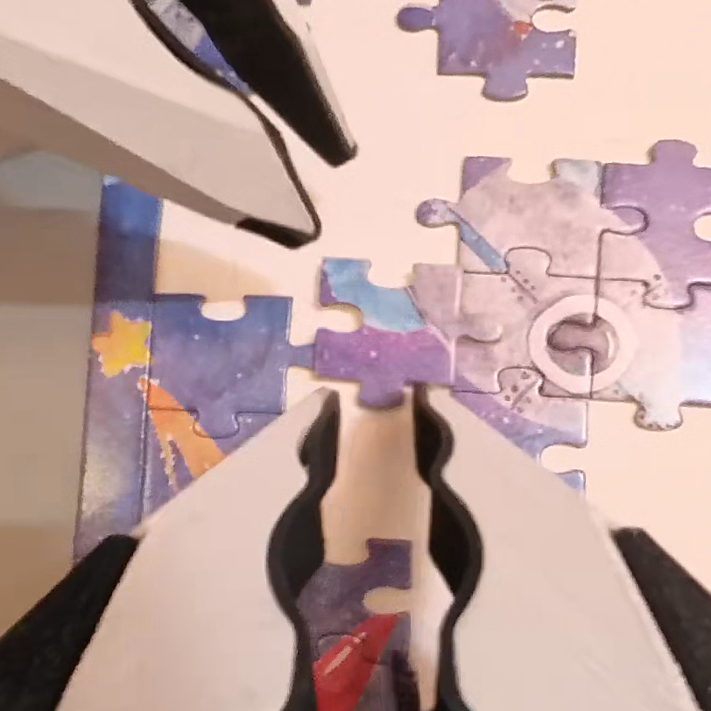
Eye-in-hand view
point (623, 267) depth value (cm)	16.3
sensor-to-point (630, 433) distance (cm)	15.4
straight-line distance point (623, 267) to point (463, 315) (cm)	3.8
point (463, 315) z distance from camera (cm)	16.3
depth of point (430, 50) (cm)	17.9
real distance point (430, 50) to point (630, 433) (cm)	10.1
